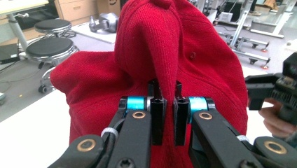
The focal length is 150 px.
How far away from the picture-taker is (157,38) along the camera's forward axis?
0.089m

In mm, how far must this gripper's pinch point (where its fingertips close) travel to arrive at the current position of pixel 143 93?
17

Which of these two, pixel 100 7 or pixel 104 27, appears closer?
pixel 104 27

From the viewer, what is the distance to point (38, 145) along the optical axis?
0.298 metres

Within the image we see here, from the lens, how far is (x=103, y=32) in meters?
2.410

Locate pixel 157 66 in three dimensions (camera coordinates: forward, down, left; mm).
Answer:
(91, -10, -6)

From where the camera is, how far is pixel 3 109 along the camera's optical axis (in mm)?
1144

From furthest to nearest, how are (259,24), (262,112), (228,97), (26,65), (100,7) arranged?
(259,24) → (100,7) → (26,65) → (262,112) → (228,97)

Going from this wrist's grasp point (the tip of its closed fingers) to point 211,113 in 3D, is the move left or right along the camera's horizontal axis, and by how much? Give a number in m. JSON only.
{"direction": "right", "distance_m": 0.021}

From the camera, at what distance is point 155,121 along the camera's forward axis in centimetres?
8.6

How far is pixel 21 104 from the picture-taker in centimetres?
118.8

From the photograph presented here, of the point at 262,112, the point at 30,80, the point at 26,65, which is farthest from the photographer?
the point at 26,65

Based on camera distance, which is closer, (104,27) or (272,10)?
(104,27)

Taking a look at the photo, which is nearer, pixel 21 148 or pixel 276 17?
pixel 21 148

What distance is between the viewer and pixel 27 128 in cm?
32.9

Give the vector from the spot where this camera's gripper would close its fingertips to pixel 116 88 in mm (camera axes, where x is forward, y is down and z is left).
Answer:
(16, -4, 37)

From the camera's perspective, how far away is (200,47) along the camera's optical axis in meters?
0.146

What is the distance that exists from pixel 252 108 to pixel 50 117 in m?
0.405

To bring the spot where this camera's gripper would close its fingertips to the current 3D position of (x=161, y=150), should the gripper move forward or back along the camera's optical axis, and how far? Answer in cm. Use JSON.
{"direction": "back", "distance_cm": 2.2}

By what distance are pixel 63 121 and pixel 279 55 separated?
2.839 metres

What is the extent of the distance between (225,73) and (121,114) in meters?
0.105

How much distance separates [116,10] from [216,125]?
2.987m

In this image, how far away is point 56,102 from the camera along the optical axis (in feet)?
1.303

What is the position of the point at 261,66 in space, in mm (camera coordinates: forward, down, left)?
(1943, -222, -1456)

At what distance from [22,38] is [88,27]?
1166mm

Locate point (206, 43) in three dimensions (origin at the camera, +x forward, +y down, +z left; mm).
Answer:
(143, -39, -55)

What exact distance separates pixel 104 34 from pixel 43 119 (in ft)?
7.256
